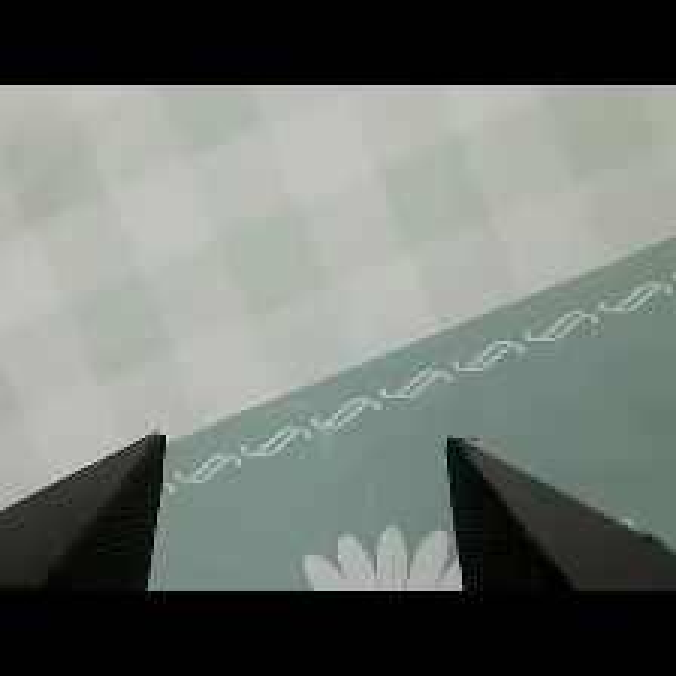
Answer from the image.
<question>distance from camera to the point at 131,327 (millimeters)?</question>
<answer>336</answer>
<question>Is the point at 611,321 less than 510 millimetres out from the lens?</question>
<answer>yes</answer>
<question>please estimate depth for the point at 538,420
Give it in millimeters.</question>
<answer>329</answer>
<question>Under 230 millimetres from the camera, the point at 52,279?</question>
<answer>no</answer>
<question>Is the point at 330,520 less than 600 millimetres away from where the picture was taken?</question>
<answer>yes</answer>
